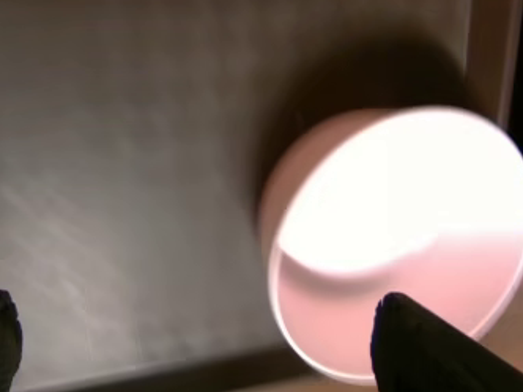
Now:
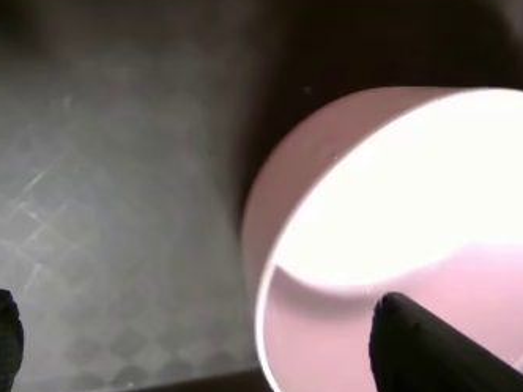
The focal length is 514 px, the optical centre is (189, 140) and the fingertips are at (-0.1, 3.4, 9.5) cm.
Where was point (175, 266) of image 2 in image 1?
[209, 262]
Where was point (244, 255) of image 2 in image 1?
[262, 250]
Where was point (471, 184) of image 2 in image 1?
[433, 184]
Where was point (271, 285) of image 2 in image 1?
[282, 270]
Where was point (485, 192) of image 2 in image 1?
[444, 190]
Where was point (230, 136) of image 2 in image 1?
[245, 158]
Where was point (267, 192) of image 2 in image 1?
[272, 199]
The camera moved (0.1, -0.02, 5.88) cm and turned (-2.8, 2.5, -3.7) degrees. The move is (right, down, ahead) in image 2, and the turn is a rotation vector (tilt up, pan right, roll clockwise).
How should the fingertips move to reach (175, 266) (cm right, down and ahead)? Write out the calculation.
In image 1: (209, 262)
Lens distortion: small
Without the rotation = (209, 262) rotated by (2.8, -2.5, 3.7) degrees = (179, 236)
Parallax in y = 236 - 266 = -30 px
Pixels from centre = 236 - 140 = 96 px
Depth = (focal length × move down - pixels from centre × move ahead) / parallax = (514 × (-0.02) - 96 × 5.88) / (-30) = (-10.28 - 564.48) / (-30) = -574.76 / (-30) = 19.2 cm
Right of the camera = (x - centre x) × depth / focal length = (175 - 189) × 19.2 / 514 = -0.5 cm
Down from the camera = (y - centre y) × depth / focal length = (266 - 140) × 19.2 / 514 = 4.7 cm
From the fingertips = (right, down, depth) - fingertips = (-0.5, 4.7, 19.2) - (-0.1, 3.4, 9.5) = (-0.4, 1.3, 9.7) cm
Between the fingers? no
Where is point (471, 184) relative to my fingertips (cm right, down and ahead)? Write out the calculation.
In image 1: (433, 184)
Lens distortion: small
Without the rotation = (433, 184) rotated by (2.8, -2.5, 3.7) degrees = (403, 173)
Parallax in x = 403 - 471 = -68 px
Pixels from centre = 403 - 189 = 214 px
Depth = (focal length × move right - pixels from centre × move ahead) / parallax = (514 × 0.1 - 214 × 5.88) / (-68) = (51.4 - 1258.32) / (-68) = -1206.92 / (-68) = 17.7 cm
Right of the camera = (x - centre x) × depth / focal length = (471 - 189) × 17.7 / 514 = 9.7 cm
Down from the camera = (y - centre y) × depth / focal length = (184 - 140) × 17.7 / 514 = 1.5 cm
From the fingertips = (right, down, depth) - fingertips = (9.7, 1.5, 17.7) - (-0.1, 3.4, 9.5) = (9.8, -1.9, 8.2) cm
Between the fingers? no
